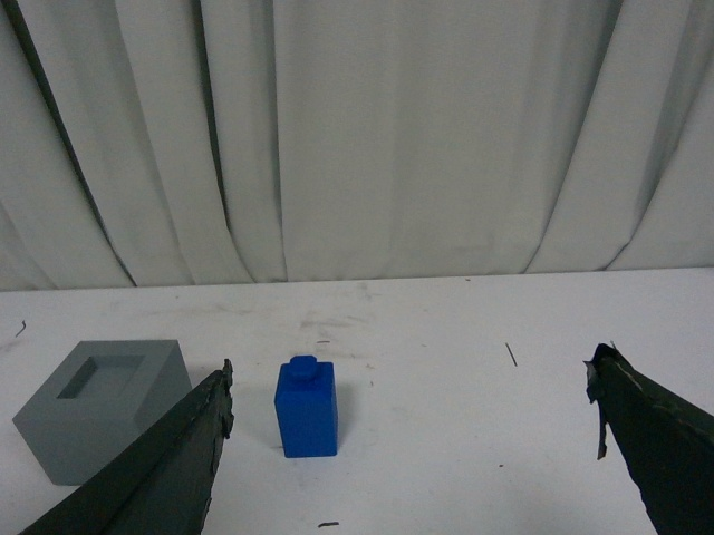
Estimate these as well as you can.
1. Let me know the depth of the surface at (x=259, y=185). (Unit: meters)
~0.520 meters
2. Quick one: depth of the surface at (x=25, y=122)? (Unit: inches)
~17.9 inches
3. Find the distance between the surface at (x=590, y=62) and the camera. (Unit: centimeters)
~46.9 centimeters
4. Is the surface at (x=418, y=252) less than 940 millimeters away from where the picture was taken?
Yes
